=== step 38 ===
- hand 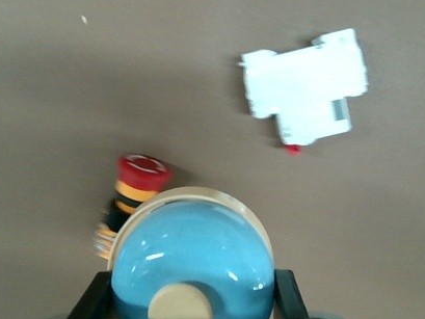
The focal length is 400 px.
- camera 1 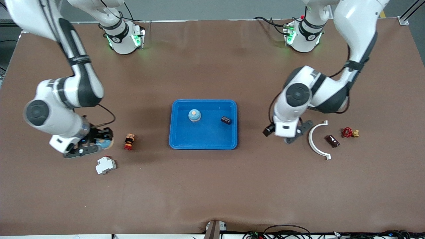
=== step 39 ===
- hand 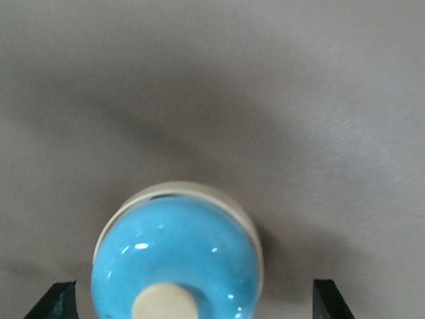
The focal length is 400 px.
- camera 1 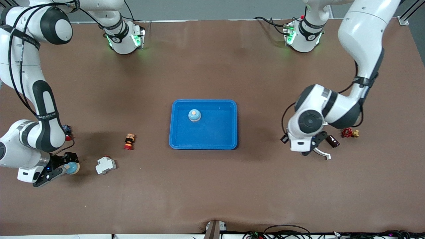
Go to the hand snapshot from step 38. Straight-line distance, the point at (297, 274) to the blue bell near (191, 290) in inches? 8.6 in
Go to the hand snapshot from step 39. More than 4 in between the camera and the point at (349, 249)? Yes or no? yes
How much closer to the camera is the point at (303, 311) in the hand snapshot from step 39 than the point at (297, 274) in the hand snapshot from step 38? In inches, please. 6.2 in
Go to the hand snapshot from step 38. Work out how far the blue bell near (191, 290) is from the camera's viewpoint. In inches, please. 4.9 in
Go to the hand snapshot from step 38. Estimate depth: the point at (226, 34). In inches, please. 11.4 in
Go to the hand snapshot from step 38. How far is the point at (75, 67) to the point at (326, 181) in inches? 8.2 in
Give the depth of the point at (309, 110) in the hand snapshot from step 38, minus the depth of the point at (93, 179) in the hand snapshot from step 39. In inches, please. 3.9 in
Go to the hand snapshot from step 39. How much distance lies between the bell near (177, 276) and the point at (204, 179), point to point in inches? 1.8 in
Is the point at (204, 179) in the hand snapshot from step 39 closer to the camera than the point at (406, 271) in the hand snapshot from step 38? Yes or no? yes
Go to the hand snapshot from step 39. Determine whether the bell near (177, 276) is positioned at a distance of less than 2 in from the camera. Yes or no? no
